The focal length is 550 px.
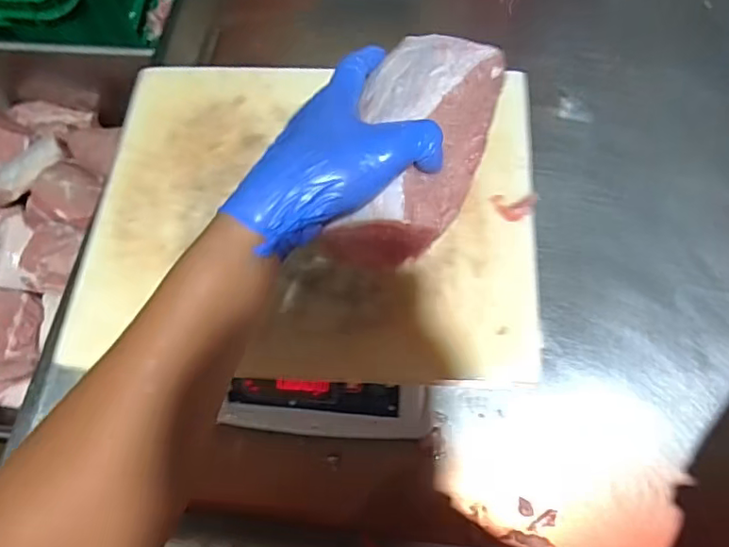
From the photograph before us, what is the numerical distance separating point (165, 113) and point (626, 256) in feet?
1.735

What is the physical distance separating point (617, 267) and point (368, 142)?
0.455 meters

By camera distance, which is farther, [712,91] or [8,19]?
[8,19]

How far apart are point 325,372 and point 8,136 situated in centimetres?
98.7

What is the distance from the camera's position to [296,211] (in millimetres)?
291

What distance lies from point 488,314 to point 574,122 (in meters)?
0.412

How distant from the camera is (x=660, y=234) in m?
0.644

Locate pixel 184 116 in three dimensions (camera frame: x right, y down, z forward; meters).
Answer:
(-0.170, -0.149, 0.541)

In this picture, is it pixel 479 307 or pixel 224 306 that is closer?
pixel 224 306

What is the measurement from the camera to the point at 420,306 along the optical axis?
17.47 inches

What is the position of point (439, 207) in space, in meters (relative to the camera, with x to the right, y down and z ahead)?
(0.045, -0.040, 0.330)

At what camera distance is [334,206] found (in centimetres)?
30.3

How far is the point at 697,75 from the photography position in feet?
2.428

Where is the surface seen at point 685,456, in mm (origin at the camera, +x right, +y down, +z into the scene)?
(329, 188, 546)

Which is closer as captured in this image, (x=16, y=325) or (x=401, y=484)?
(x=401, y=484)

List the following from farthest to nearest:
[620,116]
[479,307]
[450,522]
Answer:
1. [620,116]
2. [450,522]
3. [479,307]

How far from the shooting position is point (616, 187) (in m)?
0.677

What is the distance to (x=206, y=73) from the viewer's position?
1.805ft

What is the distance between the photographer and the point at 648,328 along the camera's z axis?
0.605m

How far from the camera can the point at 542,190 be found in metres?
0.690

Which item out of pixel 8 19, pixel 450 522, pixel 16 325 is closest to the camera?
pixel 450 522

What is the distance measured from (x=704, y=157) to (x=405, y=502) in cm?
55.0
